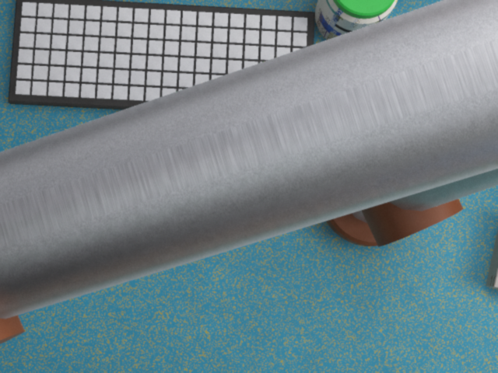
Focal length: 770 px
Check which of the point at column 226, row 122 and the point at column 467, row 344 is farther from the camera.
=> The point at column 467, row 344.
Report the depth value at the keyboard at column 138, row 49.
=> Approximately 91.0 cm.
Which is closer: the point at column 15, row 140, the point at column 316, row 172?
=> The point at column 316, row 172, by the look of it.
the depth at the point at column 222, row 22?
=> That's 91.7 cm.
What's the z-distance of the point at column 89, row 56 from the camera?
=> Approximately 90.8 cm.
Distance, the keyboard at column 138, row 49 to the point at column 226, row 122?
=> Roughly 65.1 cm in a straight line.
